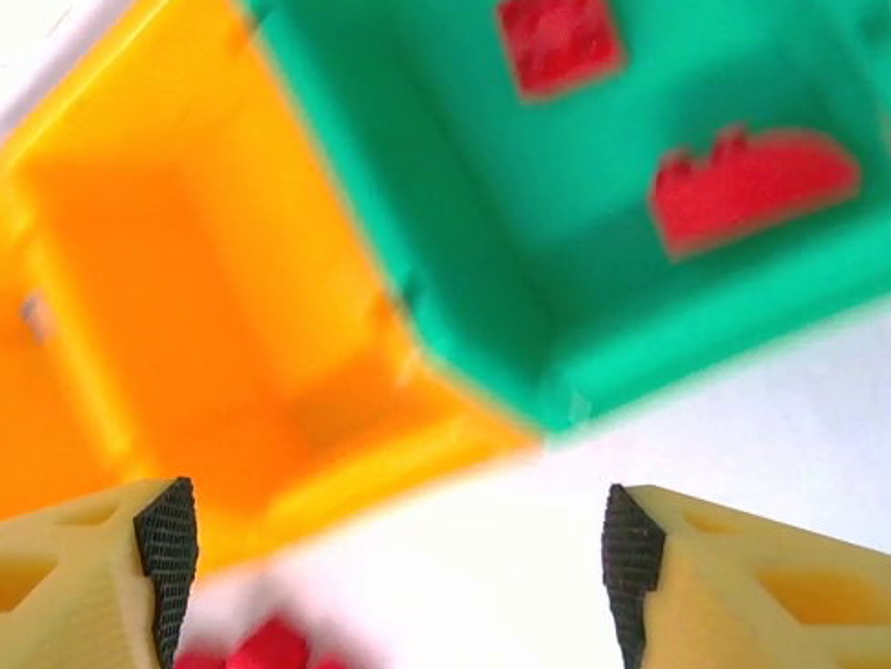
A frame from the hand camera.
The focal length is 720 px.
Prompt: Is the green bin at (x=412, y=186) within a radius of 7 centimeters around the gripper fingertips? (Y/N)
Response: N.

